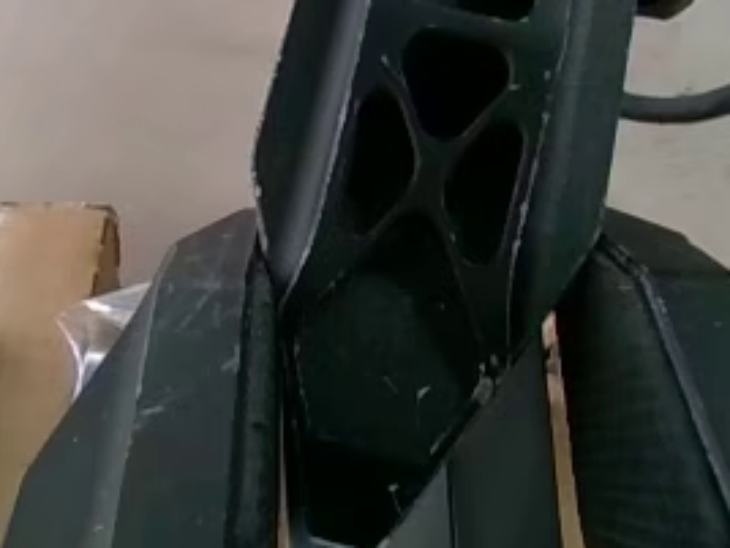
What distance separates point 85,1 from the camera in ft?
0.785

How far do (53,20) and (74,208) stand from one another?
8.0 centimetres

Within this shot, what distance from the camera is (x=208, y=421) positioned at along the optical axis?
66 mm

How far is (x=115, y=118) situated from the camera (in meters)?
0.226

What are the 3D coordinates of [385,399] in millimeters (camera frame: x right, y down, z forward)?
(1, 9, 81)

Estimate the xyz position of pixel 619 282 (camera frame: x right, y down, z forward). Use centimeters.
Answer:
(1.9, 0.0, 8.1)

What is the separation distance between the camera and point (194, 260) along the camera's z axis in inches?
3.24

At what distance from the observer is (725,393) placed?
6.9 centimetres

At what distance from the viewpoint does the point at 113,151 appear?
0.222 m

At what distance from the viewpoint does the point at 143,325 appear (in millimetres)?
75

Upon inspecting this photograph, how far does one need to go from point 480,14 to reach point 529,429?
0.033m

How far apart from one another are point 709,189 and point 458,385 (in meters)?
0.175

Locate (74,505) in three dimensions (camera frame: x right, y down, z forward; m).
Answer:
(-0.017, 0.013, 0.063)

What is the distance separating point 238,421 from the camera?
66 millimetres

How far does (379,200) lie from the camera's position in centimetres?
8.2
